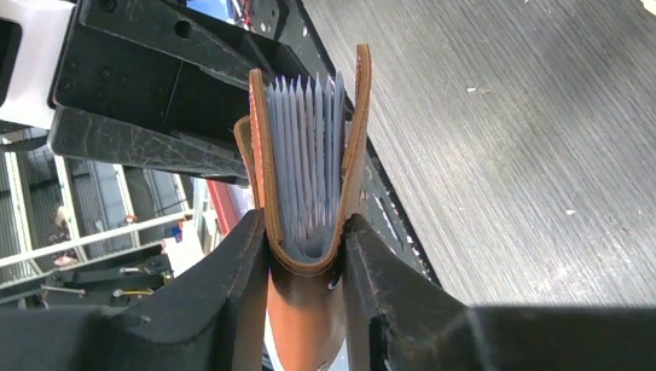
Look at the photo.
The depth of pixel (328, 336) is 6 inches.
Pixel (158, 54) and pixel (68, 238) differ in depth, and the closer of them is pixel (158, 54).
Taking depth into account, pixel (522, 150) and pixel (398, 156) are 4 inches apart.
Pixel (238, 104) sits 10 inches from the camera.
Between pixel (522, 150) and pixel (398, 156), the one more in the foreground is pixel (522, 150).
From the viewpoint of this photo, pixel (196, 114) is 10 inches away.
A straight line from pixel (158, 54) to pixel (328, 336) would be 6 inches long.
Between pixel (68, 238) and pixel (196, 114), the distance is 162 inches.
